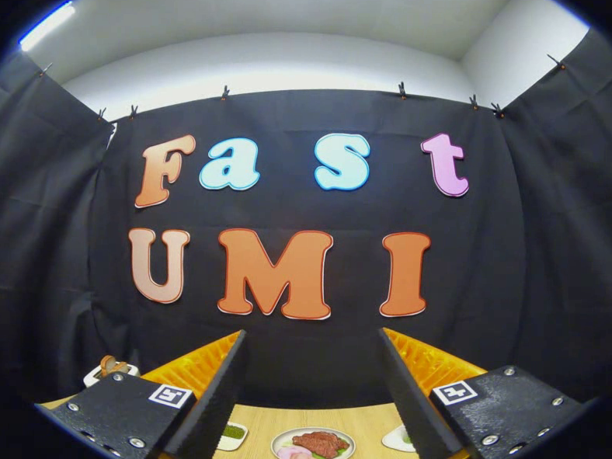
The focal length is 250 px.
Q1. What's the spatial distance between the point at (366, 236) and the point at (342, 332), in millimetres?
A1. 345 millimetres

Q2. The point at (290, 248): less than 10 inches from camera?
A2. No

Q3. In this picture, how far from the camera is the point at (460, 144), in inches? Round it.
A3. 31 inches

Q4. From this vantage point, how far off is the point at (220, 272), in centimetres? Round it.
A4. 77 centimetres

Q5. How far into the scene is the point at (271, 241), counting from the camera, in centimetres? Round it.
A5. 77 centimetres

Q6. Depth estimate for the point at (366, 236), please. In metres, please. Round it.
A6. 0.75 metres

